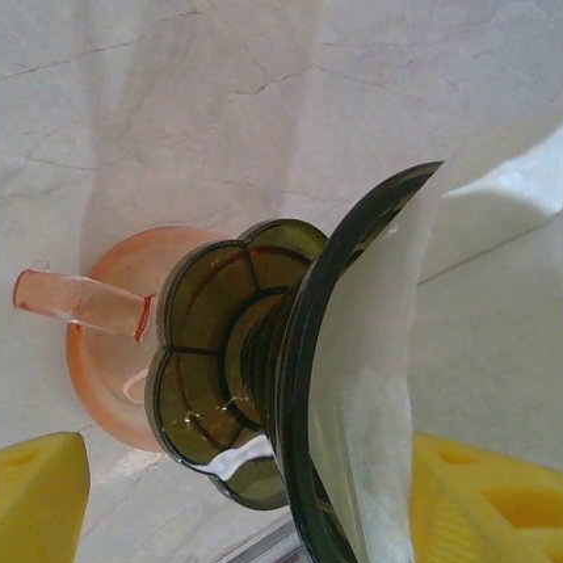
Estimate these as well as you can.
From the camera's view, to catch the white coffee filter at [501, 289] before it topples sideways into the dripper at [213, 328], put the support on its right or left side?
Answer:
left
If the camera had to face the white coffee filter at [501, 289] squarely, which way would it rotate, left or right?
Answer:
right
